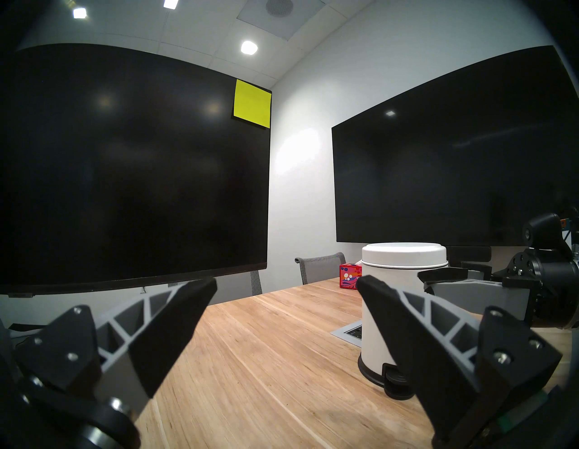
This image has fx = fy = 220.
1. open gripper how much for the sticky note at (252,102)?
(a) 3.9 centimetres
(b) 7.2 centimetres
(b)
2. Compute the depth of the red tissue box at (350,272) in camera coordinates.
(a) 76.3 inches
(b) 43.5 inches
(b)
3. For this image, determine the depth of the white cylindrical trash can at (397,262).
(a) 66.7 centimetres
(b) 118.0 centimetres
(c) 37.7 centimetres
(c)
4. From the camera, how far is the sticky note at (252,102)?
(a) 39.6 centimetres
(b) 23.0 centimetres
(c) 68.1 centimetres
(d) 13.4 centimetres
(a)
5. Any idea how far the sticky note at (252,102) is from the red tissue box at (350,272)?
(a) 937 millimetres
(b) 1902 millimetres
(a)
